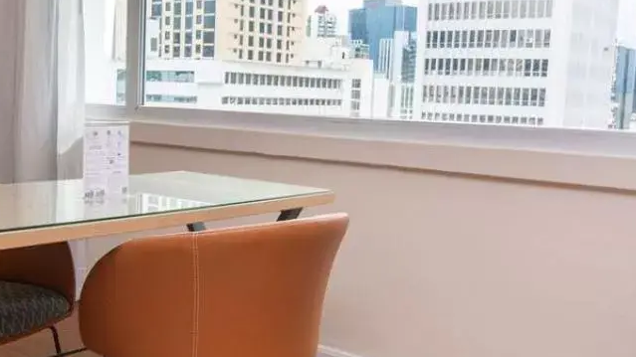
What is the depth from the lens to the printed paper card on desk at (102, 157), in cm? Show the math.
Edges: (105, 122), (105, 201)
Actual size across the view ≈ 20.5 cm
Size in the image = 201 − 122 = 79 px
Focal length ≈ 840 px
Depth = focal length × actual size ÷ size in the image = 840 × 20.5 ÷ 79 = 218.0 cm
